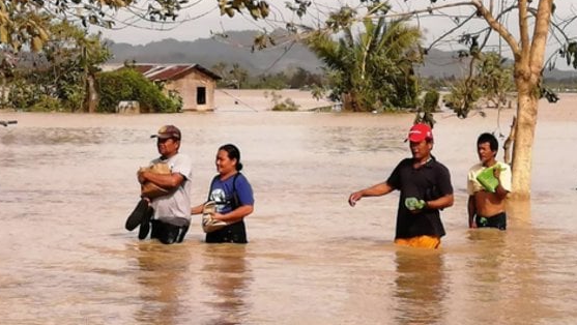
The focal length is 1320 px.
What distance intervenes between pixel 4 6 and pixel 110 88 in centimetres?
5019

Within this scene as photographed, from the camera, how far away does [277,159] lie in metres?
28.7

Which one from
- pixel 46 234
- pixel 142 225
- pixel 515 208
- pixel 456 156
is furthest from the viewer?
pixel 456 156

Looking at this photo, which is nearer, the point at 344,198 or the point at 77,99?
the point at 344,198

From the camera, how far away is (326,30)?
1710 centimetres

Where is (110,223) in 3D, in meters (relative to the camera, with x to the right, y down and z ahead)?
(-2.14, 0.73, 15.83)

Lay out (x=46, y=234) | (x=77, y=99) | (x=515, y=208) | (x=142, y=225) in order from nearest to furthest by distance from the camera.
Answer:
(x=142, y=225) < (x=46, y=234) < (x=515, y=208) < (x=77, y=99)

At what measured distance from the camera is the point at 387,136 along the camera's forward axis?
39348mm

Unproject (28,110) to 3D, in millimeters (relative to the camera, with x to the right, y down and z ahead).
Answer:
(-11399, -2294, 57834)

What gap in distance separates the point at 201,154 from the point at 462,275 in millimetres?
19423

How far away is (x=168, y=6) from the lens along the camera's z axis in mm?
12158

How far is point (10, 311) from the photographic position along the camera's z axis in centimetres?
925

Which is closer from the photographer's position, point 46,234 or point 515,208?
point 46,234

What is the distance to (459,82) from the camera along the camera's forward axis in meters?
18.7

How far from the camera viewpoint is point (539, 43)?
59.6 ft

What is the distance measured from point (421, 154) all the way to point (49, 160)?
690 inches

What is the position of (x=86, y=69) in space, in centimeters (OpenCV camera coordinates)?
(-842, -386, 5493)

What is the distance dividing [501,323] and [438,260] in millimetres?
2961

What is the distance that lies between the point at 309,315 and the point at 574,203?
10.9 metres

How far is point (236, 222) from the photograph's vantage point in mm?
11601

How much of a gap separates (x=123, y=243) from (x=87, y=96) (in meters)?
44.5

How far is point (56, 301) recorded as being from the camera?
31.7ft

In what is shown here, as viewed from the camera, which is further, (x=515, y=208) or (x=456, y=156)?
(x=456, y=156)
